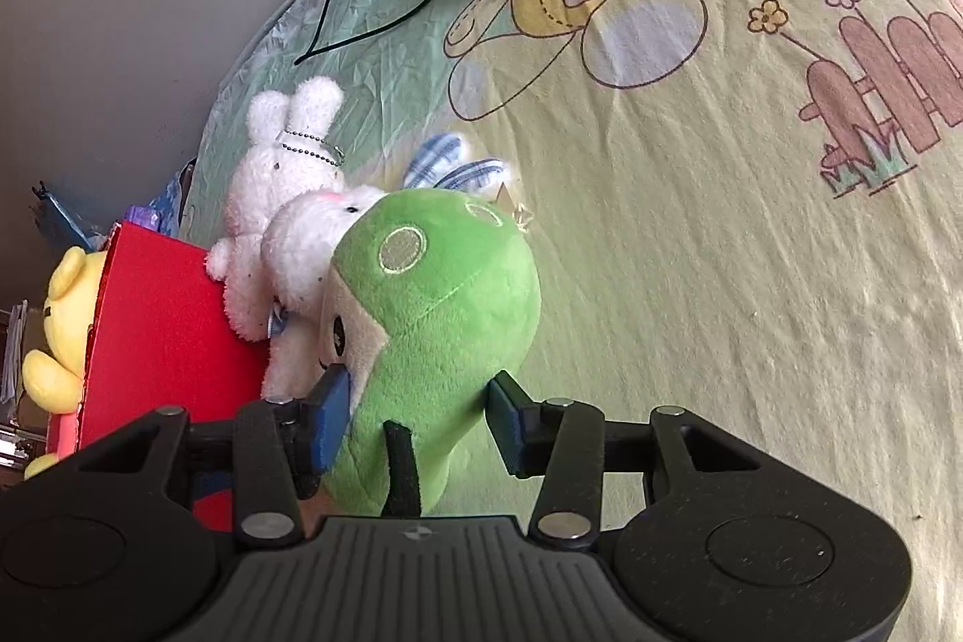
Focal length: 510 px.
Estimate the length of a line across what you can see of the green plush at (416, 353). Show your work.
Physical span ~ 5.4 cm
Edges: (323, 344), (520, 364)
Span in pixels = sqrt((520 - 323)**2 + (364 - 344)**2) = 198 px
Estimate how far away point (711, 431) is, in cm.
7.5
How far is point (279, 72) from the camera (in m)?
0.528
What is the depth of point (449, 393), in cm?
12.1
